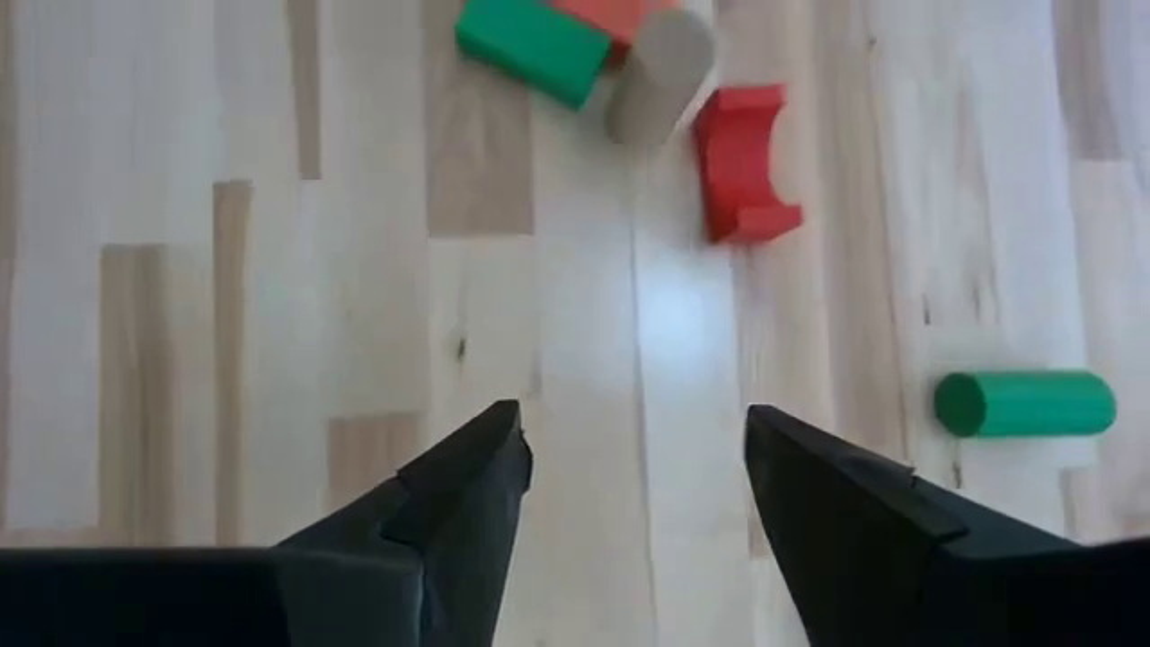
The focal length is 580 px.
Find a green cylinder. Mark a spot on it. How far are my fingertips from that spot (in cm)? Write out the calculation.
Where the fingertips would meet: pixel (640, 426), depth ≈ 10.9 cm
Green cylinder: pixel (1025, 403), depth ≈ 24.3 cm
Ahead = object depth − fingertip depth = 24.3 − 10.9 = 13.4 cm
Right of the fingertips ≈ 17.6 cm
Down from the fingertips ≈ 1.4 cm
Straight-line distance = √(ahead² + right² + down²) = √(13.4² + 17.6² + 1.4²) = 22.2 cm
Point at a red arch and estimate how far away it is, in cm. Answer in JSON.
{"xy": [746, 162], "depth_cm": 25.6}
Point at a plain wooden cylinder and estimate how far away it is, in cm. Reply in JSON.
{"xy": [663, 72], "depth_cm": 20.3}
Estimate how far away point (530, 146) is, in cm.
25.7
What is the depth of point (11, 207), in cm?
23.2
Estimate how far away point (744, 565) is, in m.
0.254
